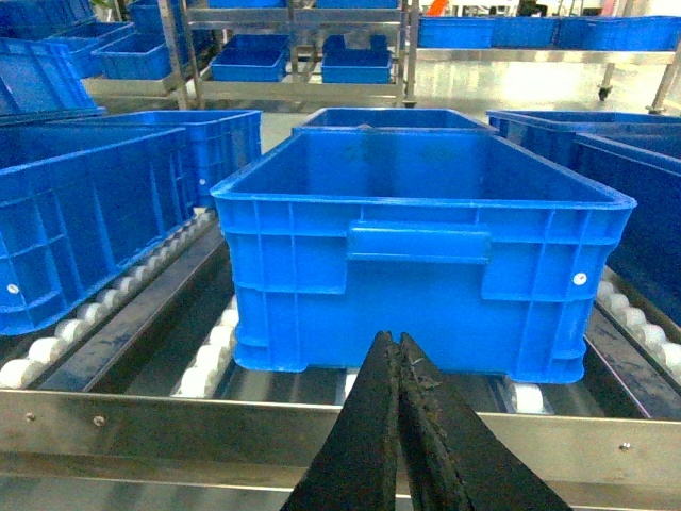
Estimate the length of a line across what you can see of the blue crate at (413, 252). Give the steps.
Actual size ~ 28.8 cm
Endpoints: (229, 244), (605, 261)
Size in the image = sqrt((605 - 229)**2 + (261 - 244)**2) = 376 px
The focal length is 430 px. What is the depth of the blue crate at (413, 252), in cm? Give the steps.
Depth = focal length * actual size / size in the image = 430 * 28.8 / 376 = 32.9 cm
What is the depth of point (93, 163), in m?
0.487
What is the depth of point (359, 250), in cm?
30.8
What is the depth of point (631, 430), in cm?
31.0
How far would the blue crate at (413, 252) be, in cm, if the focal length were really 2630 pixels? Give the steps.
Depth = focal length * actual size / size in the image = 2630 * 28.8 / 376 = 201.4 cm
